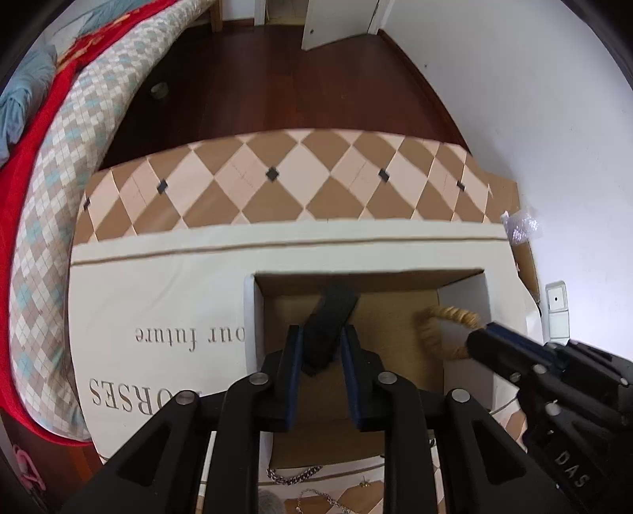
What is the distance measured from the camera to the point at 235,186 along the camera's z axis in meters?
0.218

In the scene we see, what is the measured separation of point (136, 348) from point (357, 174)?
281mm

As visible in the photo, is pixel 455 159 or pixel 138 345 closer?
pixel 138 345

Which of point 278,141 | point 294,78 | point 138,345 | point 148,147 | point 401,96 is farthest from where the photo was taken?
point 401,96

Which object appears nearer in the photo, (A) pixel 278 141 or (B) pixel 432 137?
(A) pixel 278 141

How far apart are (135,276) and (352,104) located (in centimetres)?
105.5

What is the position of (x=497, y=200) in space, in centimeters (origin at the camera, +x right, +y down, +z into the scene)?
(56.2, -21.2, 58.5)

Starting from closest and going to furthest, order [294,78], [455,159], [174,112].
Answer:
1. [455,159]
2. [174,112]
3. [294,78]

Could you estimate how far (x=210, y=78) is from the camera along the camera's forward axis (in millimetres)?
821

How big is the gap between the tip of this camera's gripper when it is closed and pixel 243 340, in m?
0.088

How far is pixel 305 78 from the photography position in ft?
2.926

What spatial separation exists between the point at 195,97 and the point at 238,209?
3.338 feet

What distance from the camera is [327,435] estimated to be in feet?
0.490

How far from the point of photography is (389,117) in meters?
0.900

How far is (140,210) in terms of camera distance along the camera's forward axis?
19.7 centimetres

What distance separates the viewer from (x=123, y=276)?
17.9cm

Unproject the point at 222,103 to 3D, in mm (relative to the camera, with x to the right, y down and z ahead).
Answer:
(-398, -685, 785)

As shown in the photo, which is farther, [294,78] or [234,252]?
[294,78]

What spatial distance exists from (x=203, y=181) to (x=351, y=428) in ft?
0.859

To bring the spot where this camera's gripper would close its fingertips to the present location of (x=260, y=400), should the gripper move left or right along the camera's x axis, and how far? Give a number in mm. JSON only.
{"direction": "left", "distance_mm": 19}

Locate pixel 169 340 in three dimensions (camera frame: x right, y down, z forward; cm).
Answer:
(-13.0, 6.3, 17.5)

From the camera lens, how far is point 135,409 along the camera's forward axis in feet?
0.495

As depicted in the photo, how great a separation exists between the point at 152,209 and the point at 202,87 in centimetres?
105.7

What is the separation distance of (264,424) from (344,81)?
130.1cm

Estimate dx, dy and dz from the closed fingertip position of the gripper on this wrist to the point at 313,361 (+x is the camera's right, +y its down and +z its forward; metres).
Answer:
(-0.003, 0.027, 0.020)

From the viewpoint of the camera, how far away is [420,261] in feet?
0.760

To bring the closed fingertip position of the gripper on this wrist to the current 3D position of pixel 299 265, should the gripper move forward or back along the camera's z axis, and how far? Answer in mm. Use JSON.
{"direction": "forward", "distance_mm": 80}
